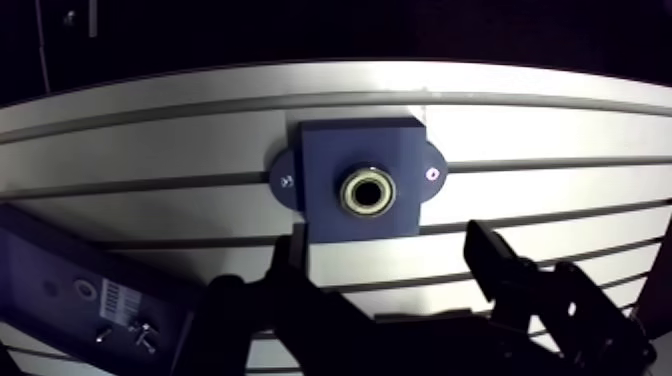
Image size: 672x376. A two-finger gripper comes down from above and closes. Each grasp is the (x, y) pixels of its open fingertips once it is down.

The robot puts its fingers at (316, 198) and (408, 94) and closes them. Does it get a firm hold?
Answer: No

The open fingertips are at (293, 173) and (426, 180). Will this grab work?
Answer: Yes

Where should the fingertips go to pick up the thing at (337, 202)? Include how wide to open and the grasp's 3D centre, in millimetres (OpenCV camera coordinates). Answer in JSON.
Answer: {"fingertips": [[292, 180], [427, 171]], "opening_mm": 90, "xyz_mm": [26, -10, 249]}

